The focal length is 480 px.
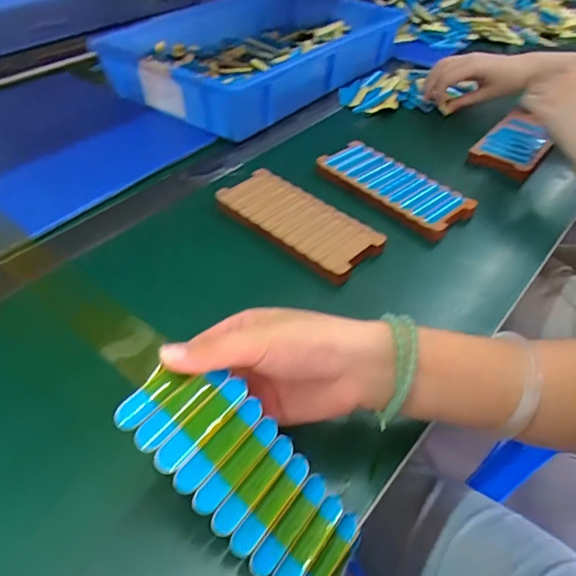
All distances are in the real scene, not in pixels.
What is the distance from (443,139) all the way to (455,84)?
7.8cm

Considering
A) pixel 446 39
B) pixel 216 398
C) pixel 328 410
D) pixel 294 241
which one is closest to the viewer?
pixel 216 398

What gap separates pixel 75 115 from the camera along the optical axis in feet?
2.372

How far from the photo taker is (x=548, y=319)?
1.962 feet

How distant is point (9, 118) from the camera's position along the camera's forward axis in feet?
2.470

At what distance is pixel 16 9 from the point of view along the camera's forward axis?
4.036 feet

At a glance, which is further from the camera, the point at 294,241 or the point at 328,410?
the point at 294,241

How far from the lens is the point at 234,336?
279 millimetres

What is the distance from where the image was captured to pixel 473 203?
0.507 meters

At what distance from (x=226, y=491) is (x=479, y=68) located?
0.641 metres

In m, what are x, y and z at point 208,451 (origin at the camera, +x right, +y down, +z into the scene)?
(-0.043, 0.089, 0.260)

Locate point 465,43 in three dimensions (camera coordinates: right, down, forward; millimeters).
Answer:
(352, -485, 948)

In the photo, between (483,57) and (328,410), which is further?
(483,57)

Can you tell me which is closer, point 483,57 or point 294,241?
point 294,241

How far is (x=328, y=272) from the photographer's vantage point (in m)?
0.442

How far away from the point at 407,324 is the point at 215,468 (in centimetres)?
14.2

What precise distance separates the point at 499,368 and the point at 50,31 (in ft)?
4.652

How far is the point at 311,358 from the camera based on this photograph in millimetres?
274

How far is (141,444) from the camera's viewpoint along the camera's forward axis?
0.248 meters

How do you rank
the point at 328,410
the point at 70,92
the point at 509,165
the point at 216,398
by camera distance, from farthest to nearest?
the point at 70,92, the point at 509,165, the point at 328,410, the point at 216,398

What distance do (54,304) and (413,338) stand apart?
33.6 cm

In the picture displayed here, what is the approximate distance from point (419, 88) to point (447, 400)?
59.3cm

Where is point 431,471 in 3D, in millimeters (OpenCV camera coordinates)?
(174, 223, 580)
